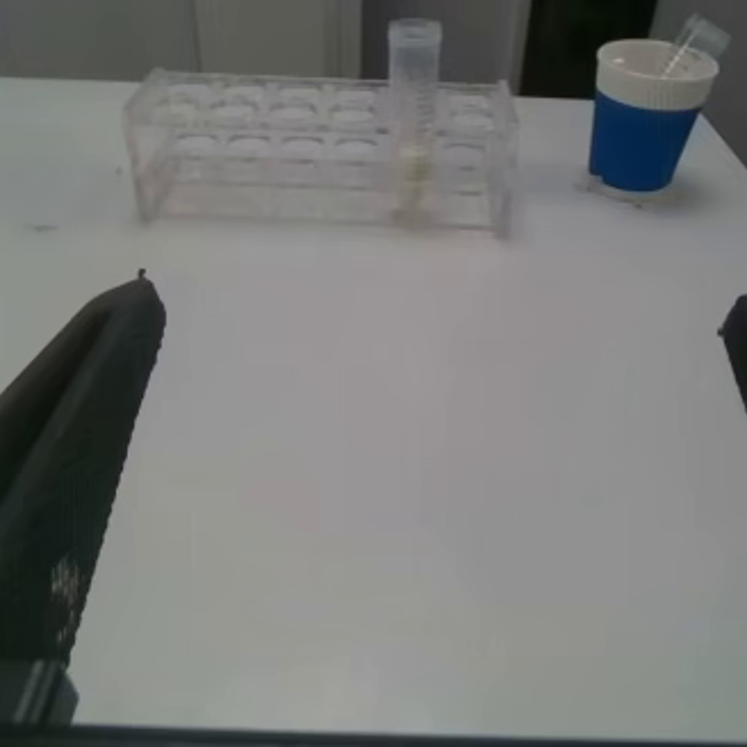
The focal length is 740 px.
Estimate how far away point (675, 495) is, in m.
0.318
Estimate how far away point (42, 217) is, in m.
0.481
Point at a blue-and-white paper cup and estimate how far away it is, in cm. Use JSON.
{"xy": [647, 101], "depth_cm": 47.1}
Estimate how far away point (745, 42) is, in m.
1.441
